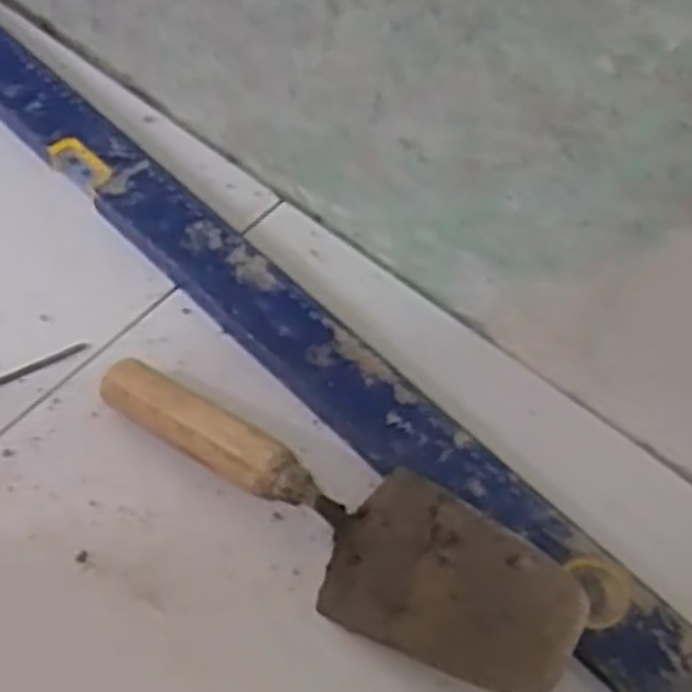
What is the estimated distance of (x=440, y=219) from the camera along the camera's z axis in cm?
57.9

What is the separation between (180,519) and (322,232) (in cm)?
23.1

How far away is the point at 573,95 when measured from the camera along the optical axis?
0.455 m

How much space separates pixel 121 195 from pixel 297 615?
11.91 inches

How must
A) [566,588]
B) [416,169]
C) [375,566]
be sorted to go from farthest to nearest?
[416,169], [375,566], [566,588]

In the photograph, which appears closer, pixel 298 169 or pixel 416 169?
pixel 416 169

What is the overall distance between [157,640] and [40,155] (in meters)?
0.352

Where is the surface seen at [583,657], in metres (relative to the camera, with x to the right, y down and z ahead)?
(0.122, 0.162, 0.492)

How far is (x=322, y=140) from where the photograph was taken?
603 millimetres

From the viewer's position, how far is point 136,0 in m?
0.638

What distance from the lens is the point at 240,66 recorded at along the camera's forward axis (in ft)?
2.004

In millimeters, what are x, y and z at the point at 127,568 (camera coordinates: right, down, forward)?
(-120, 122, 502)

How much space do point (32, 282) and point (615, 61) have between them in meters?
0.377

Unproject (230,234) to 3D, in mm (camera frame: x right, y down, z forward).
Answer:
(-76, -73, 614)

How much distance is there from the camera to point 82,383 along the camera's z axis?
22.20 inches

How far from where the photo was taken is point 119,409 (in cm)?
53.6

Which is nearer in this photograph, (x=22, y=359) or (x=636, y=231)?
(x=636, y=231)

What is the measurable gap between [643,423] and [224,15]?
1.147 feet

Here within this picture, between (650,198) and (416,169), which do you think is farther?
(416,169)

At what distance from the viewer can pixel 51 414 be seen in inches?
21.68

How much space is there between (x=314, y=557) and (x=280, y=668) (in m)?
0.063

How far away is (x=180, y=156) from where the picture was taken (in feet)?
2.224

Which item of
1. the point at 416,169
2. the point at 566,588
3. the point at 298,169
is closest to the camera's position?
the point at 566,588
